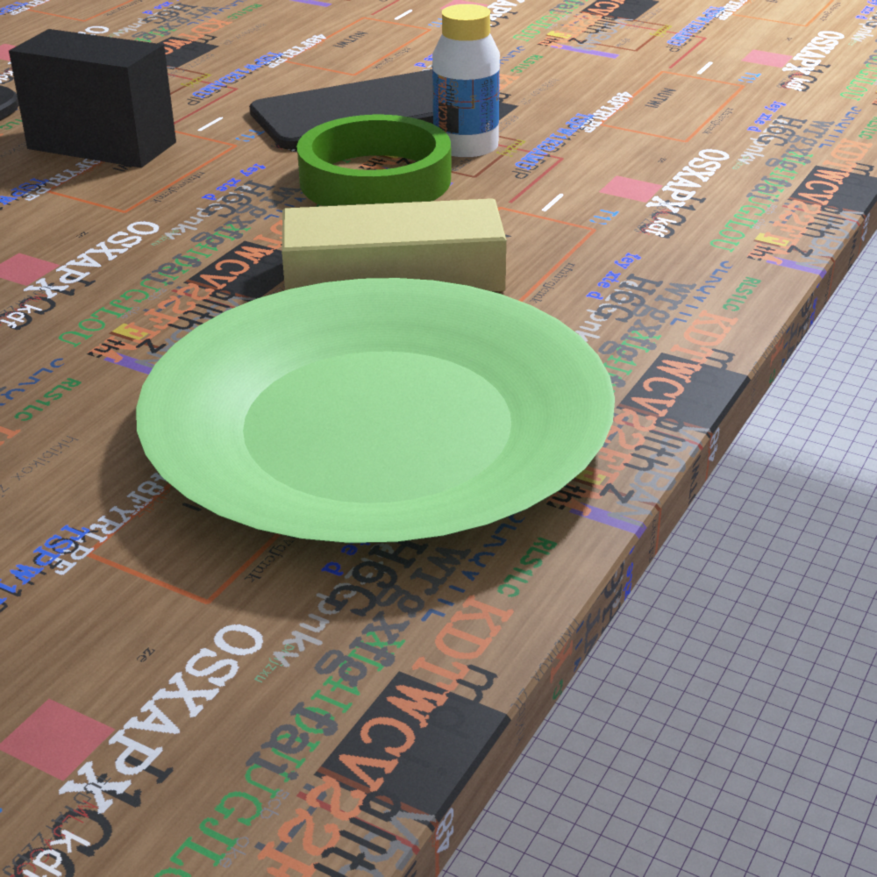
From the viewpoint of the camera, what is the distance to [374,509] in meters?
0.584

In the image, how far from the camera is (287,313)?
27.66 inches

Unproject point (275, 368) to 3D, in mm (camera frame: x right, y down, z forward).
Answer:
(-79, -34, 678)

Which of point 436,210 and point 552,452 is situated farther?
point 436,210

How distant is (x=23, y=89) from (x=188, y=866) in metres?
0.598

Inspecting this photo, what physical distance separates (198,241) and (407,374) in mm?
194

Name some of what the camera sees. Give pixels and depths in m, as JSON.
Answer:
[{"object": "block", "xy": [395, 243], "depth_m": 0.728}]

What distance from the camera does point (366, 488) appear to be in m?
0.602

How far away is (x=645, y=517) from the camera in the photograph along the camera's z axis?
59.0 cm

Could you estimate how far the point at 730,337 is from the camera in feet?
2.329

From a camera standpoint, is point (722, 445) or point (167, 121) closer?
point (722, 445)

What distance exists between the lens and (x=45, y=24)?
1116mm

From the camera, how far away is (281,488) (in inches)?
23.64

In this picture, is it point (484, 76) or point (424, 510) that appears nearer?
point (424, 510)

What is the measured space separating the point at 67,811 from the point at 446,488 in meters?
0.213

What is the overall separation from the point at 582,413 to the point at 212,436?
0.545 ft

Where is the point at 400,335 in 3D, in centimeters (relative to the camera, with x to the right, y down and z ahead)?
(-1.9, -5.2, 70.0)

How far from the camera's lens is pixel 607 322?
0.723 meters
